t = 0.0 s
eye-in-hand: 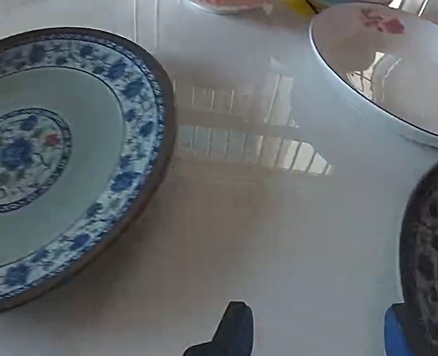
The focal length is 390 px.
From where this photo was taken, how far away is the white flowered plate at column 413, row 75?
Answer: about 10.8 inches
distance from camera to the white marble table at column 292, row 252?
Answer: about 6.7 inches
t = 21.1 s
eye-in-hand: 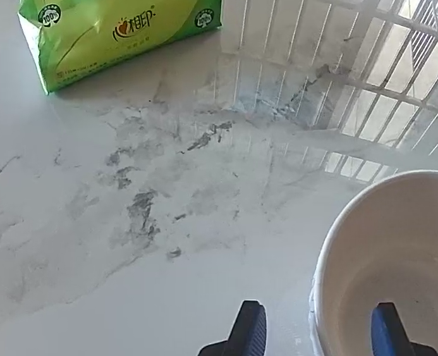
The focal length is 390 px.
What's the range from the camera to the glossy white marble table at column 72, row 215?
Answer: about 7.9 inches
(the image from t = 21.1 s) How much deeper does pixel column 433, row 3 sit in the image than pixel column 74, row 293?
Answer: about 5.7 inches
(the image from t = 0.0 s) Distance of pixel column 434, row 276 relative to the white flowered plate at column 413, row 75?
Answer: about 7.2 inches
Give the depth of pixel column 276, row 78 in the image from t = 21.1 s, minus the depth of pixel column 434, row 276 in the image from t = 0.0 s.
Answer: 3.7 inches
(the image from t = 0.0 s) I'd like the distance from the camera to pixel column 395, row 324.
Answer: about 3.6 inches
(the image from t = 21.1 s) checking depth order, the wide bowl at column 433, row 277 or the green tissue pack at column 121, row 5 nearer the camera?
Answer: the wide bowl
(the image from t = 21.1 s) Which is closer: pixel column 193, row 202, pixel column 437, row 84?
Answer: pixel column 193, row 202
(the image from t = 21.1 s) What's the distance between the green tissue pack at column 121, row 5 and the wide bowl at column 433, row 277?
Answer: about 9.0 inches
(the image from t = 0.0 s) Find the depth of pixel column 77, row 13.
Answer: about 11.3 inches
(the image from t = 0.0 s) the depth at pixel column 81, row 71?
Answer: about 9.0 inches
